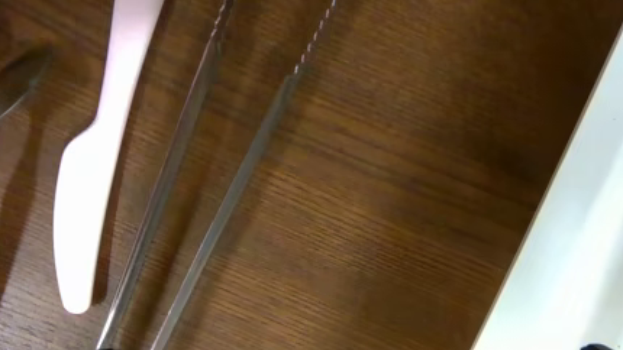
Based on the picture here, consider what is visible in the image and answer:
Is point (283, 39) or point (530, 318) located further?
point (283, 39)

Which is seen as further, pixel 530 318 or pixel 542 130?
pixel 542 130

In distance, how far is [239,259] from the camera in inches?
8.02

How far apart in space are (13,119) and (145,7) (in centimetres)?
7.3

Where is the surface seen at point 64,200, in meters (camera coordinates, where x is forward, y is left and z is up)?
(0.206, 0.103, -0.011)

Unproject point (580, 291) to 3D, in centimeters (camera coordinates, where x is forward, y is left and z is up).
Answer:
(19.2, -11.7, -5.1)

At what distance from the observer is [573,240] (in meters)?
0.144

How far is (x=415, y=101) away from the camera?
197mm

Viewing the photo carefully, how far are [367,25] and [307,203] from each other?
0.078m

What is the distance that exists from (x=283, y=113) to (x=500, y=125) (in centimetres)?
9.2

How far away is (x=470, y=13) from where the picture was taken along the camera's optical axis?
0.195 metres

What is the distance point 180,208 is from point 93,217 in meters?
0.036

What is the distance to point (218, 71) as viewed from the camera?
0.668ft

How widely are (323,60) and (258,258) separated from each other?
0.290 feet

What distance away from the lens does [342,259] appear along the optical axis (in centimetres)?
20.0

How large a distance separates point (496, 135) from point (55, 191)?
189 mm

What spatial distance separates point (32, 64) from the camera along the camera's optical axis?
8.23 inches

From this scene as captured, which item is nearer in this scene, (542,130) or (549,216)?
(549,216)

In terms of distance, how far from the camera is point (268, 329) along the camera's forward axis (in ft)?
0.667

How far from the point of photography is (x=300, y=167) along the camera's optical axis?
0.201 metres

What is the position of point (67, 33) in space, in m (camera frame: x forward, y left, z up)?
(0.208, 0.100, 0.058)
